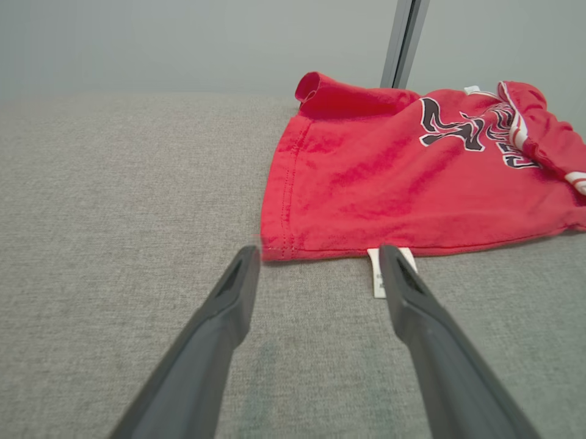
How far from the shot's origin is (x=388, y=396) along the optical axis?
12.5 centimetres

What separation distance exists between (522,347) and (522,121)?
0.258 m

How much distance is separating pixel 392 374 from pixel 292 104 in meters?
0.310

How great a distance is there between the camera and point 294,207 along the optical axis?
19.2 centimetres

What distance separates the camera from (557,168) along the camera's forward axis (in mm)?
225

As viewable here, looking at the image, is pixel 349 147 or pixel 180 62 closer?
pixel 349 147

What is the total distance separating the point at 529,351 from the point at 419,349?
0.393 feet

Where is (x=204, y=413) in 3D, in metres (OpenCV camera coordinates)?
(-0.019, 0.042, 0.065)

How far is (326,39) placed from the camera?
610 mm

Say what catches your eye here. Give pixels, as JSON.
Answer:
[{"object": "label", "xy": [377, 274]}]

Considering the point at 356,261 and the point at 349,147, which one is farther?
the point at 349,147

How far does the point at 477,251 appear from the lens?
0.179m

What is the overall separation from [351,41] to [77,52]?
0.528 meters

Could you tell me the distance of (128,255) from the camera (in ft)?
0.580

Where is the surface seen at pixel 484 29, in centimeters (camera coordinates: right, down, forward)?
(41.1, -41.2, 60.8)

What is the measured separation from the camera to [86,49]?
1.986ft

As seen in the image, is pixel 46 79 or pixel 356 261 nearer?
pixel 356 261

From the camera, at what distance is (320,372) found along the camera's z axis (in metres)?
0.132
